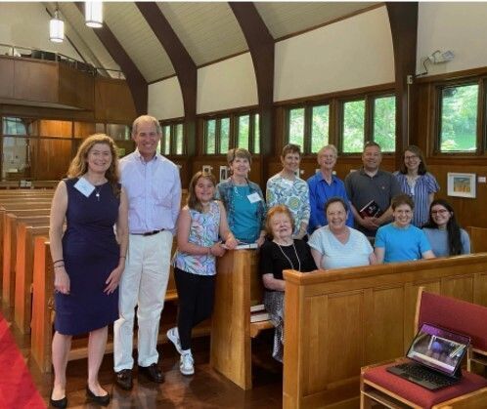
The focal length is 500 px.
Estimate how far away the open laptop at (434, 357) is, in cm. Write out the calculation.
Edges: (387, 370), (469, 339)
Physical size ≈ 39.2 cm
Size in the image = √((469 - 387)² + (370 - 339)²) = 88 px
Distance = focal length × physical size / size in the image = 500 × 39.2 / 88 = 222.7 cm
